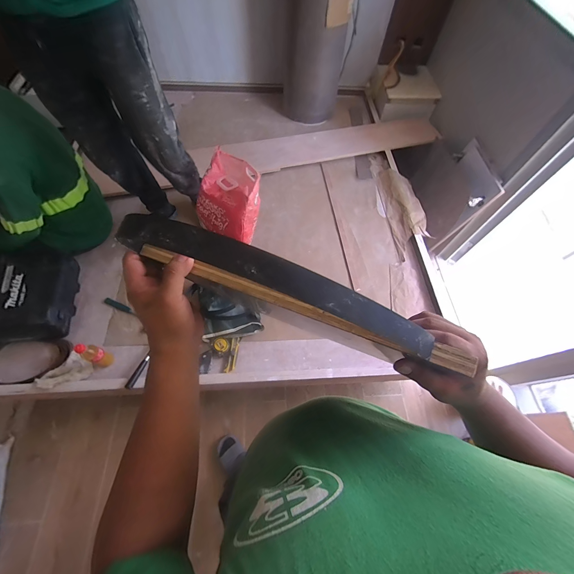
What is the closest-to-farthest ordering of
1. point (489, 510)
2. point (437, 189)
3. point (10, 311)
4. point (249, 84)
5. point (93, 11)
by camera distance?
1. point (489, 510)
2. point (93, 11)
3. point (10, 311)
4. point (437, 189)
5. point (249, 84)

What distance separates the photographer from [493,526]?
0.578 ft

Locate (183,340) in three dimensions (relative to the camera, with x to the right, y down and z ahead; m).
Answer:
(-0.117, 0.061, 0.303)

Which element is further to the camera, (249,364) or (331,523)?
(249,364)

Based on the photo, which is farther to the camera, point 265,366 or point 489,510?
point 265,366

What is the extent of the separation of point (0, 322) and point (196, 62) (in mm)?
1818

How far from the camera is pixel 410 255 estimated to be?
1274 millimetres

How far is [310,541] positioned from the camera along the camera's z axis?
0.182 metres

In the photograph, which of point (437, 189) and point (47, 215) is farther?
point (437, 189)

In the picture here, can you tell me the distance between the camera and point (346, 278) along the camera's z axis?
1.237 metres

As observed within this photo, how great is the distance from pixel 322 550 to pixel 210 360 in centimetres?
93.6

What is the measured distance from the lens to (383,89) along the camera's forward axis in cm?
165.0

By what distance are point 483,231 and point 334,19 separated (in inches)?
50.90

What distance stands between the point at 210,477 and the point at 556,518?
1354mm

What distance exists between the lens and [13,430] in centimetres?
118.9

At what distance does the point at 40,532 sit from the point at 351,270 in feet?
5.476

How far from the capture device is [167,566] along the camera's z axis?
23.3cm

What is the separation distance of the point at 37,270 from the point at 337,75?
1.788 metres

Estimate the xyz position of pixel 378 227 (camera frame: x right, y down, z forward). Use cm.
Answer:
(46.7, -30.4, 136.1)

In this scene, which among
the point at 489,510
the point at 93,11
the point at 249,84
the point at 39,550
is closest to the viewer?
the point at 489,510

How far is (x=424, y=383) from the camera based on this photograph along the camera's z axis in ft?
0.974

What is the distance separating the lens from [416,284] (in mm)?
1202

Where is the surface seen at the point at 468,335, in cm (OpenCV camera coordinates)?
(20.2, 5.3, 29.8)
